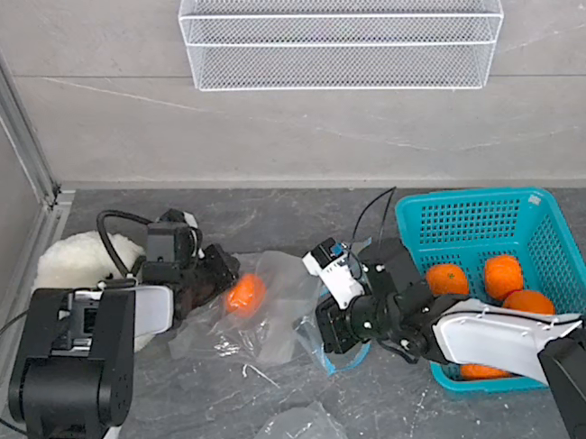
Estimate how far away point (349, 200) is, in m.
1.212
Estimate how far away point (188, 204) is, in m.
1.204
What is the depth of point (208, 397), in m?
0.959
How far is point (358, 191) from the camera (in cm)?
122.6
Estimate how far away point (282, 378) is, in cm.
97.7
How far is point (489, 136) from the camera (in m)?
1.179
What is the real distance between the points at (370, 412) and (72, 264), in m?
0.458
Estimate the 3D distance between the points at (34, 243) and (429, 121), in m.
0.756
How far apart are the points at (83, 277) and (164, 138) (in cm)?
40.0
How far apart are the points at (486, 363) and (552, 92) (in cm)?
59.8
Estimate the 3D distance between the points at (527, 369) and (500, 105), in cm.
62.3
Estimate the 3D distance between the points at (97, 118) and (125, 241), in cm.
35.8
